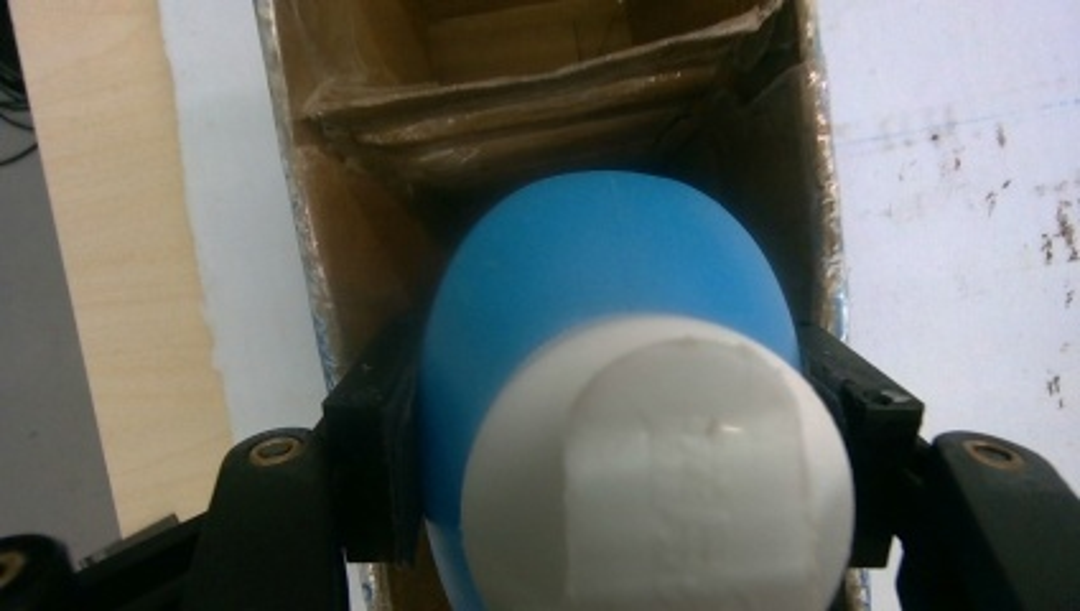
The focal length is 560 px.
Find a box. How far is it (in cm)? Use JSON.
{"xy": [452, 98], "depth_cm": 11.9}
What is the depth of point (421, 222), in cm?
18.2
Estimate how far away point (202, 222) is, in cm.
28.6
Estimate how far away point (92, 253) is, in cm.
30.0
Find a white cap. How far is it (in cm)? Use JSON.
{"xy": [658, 492], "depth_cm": 5.5}
